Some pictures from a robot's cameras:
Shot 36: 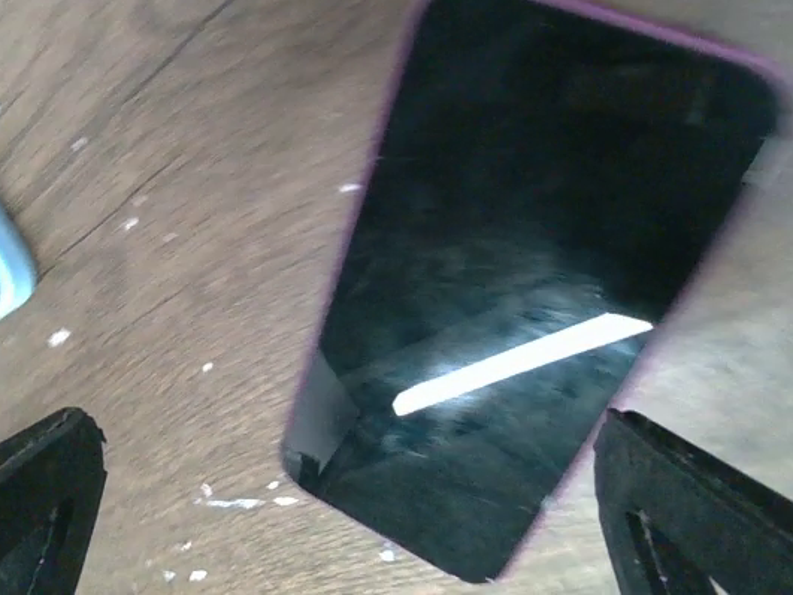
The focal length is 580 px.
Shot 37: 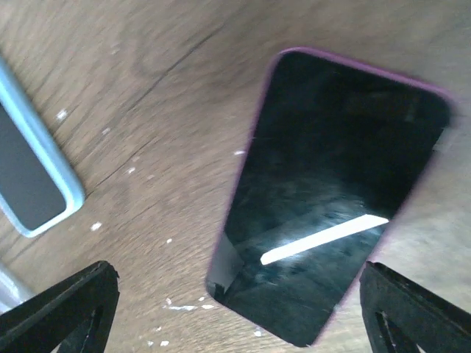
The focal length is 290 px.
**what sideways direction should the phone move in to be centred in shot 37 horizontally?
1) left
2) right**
1

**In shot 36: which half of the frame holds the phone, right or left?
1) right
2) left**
1

